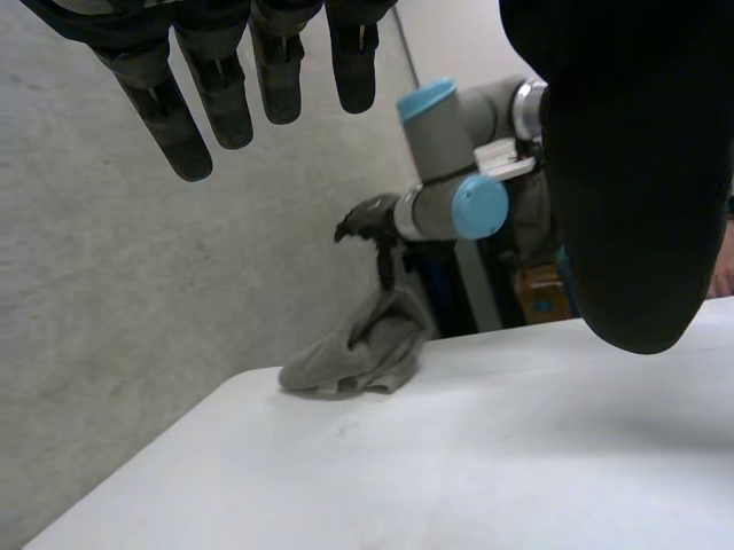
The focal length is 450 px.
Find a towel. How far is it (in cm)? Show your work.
Pixel: (373, 350)
Endpoints: (321, 394), (424, 308)
Size in the image = sqrt((424 - 321)**2 + (394 - 308)**2) = 134 px
Real size ~ 20.0 cm
Distance = focal length * real size / size in the image = 450 * 20.0 / 134 = 67.2 cm
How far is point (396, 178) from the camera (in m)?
2.026
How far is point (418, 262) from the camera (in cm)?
201.0
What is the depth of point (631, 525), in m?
0.313
